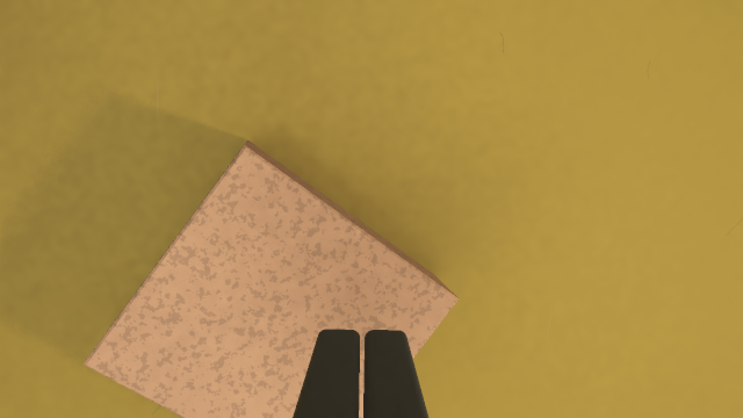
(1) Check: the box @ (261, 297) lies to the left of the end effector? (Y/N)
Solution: Y
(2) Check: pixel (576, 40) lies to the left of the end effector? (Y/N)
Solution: N
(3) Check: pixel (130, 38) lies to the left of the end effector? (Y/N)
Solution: Y
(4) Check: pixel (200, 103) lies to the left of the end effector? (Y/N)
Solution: Y
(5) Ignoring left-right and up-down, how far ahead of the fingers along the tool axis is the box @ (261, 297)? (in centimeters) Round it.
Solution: 6 centimeters
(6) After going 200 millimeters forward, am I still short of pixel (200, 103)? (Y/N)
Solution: N
